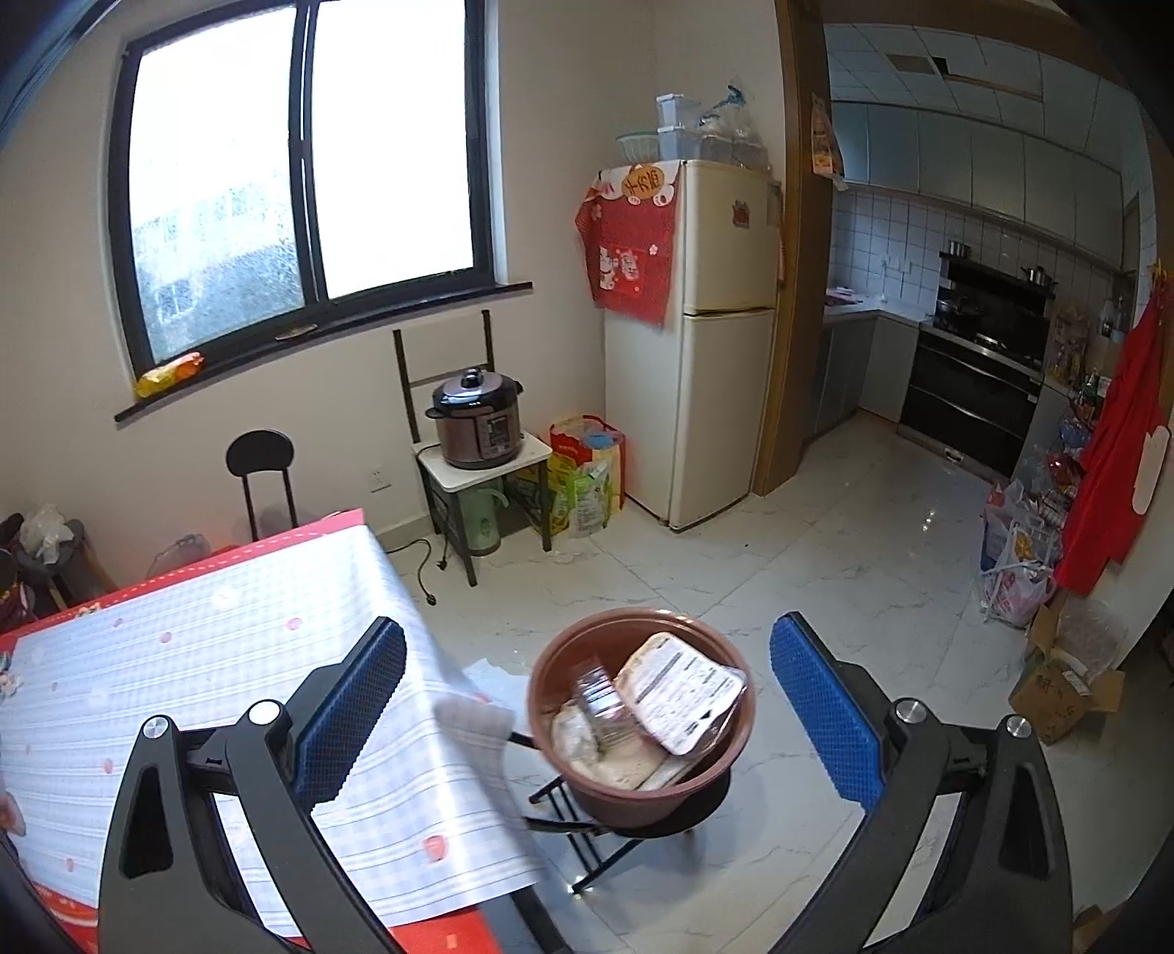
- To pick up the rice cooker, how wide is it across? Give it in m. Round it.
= 0.3
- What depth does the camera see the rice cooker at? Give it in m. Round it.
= 1.3
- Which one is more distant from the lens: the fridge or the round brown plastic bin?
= fridge
